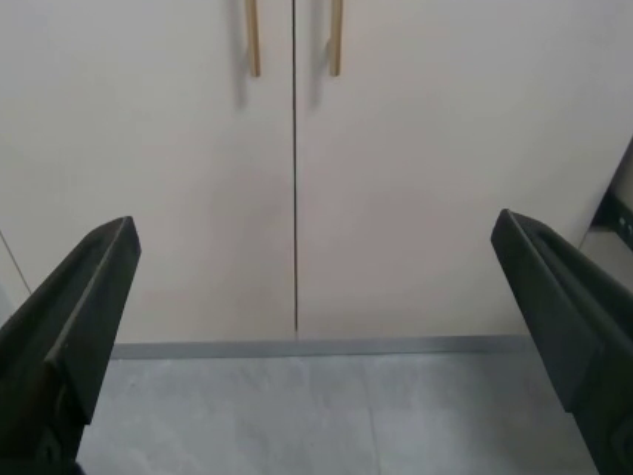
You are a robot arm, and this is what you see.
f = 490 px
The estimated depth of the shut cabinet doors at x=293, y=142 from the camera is 57.7 centimeters.
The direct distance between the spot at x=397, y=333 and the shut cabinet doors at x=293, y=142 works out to 40.2 centimeters.
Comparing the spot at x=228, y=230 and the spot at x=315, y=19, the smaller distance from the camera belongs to the spot at x=315, y=19.
